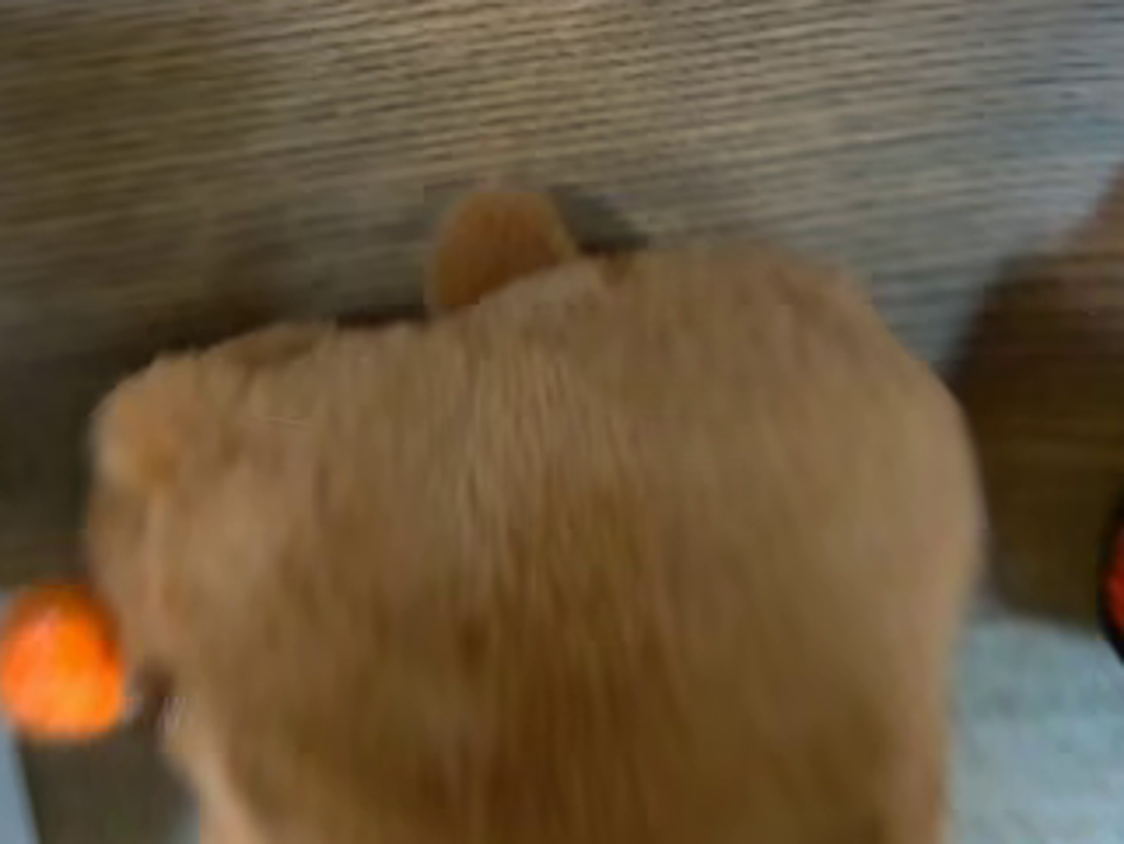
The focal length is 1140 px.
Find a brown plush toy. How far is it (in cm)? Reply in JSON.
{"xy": [537, 544], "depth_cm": 10.6}
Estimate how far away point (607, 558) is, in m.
0.104
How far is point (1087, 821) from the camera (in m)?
0.195
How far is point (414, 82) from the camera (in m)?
0.168
